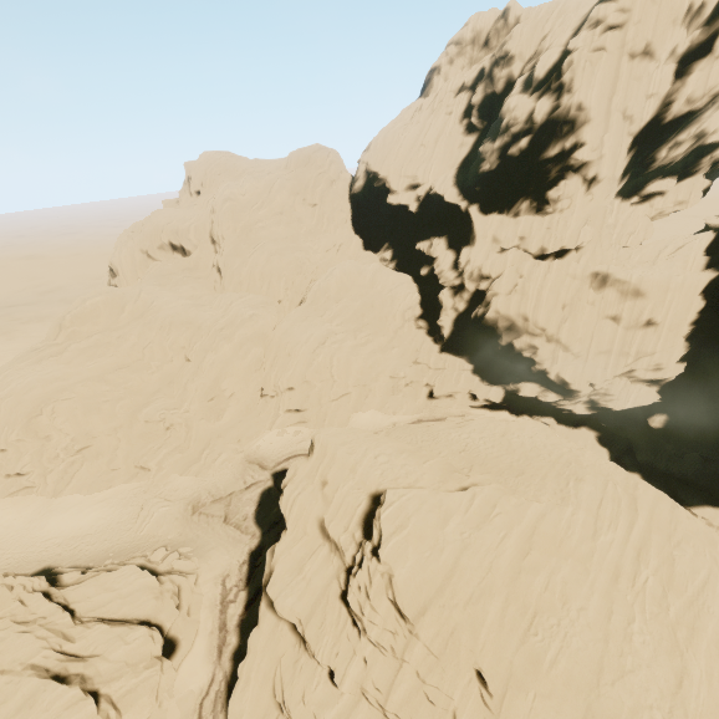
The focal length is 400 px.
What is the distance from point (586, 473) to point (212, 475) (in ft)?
107

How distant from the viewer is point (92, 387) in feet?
124

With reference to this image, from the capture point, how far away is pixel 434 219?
49.6 meters

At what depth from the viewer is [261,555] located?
101ft

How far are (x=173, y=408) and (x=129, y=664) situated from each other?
26688 mm

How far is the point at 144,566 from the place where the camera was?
2832 cm

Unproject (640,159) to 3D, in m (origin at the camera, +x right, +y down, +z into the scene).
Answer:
(26.37, -18.79, 38.88)

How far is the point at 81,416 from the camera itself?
36.3 meters

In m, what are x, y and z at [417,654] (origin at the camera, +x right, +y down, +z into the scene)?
(2.54, 13.18, 17.48)

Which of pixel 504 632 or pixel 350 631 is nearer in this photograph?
pixel 504 632

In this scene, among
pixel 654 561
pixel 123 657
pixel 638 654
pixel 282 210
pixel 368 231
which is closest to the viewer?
pixel 123 657

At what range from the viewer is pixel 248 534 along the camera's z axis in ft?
107

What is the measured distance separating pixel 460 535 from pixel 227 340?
31931 mm

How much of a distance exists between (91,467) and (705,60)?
62244 millimetres

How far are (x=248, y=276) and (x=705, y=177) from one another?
5359cm

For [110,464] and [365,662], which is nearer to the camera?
[365,662]

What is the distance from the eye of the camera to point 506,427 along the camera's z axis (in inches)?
1326

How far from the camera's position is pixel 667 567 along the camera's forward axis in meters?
22.3

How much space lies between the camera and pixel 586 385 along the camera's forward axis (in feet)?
129

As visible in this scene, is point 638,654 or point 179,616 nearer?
point 638,654

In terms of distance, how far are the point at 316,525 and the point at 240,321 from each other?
2693 centimetres

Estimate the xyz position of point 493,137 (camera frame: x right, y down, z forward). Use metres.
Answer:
(13.17, -21.98, 40.50)

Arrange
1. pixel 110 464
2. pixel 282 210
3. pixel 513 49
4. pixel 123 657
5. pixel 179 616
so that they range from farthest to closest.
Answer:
pixel 282 210 → pixel 513 49 → pixel 110 464 → pixel 179 616 → pixel 123 657
